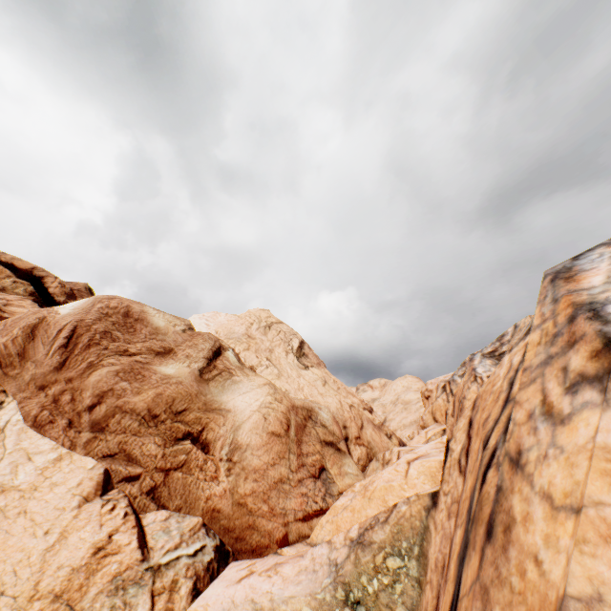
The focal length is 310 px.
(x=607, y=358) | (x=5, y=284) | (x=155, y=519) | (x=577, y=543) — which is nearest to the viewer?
(x=577, y=543)

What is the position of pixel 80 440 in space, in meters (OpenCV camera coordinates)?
(-9.09, 5.46, 12.35)

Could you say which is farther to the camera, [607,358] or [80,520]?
[80,520]

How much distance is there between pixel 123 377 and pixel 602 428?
15.9m

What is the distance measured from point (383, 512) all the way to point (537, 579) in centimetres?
753

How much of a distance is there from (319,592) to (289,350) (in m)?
16.8

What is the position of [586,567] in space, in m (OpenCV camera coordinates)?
(1.77, 1.65, 1.92)

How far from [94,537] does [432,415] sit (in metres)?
43.8

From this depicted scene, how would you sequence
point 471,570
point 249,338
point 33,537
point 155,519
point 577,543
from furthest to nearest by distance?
point 249,338, point 155,519, point 33,537, point 471,570, point 577,543

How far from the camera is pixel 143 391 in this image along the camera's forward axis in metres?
13.8

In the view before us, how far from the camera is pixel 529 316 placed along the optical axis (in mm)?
24531

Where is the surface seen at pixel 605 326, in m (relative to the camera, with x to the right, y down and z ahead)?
(2.79, 0.20, 2.84)

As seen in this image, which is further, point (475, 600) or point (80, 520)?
point (80, 520)

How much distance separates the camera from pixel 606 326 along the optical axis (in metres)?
2.85

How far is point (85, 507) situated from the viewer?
10.4 meters

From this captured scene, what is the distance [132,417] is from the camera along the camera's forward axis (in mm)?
13070

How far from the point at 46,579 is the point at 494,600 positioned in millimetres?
11424

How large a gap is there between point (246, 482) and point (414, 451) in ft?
25.0

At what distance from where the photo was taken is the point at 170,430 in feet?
43.0

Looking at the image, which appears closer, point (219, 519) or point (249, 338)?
point (219, 519)

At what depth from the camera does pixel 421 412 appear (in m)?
50.3

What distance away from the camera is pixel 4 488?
34.2 feet

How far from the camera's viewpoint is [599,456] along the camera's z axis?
7.21 feet
